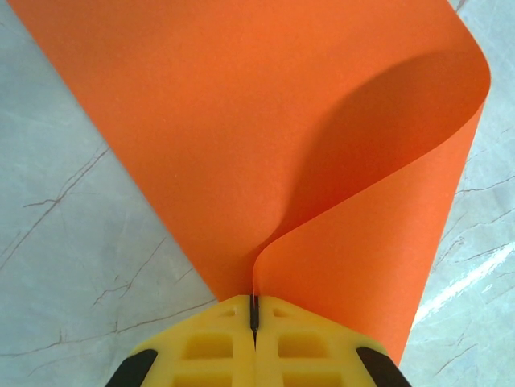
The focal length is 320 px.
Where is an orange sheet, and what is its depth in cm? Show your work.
Pixel: (294, 136)
Edges: (48, 57), (454, 191)
Apparent size = √((454 − 48)² + (191 − 57)²) = 428 px
Physical size ≈ 12.0 cm
Distance from the camera = focal length × physical size / apparent size = 320 × 12.0 / 428 = 9.0 cm
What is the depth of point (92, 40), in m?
0.075
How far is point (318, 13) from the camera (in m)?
0.083
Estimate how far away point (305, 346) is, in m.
0.071
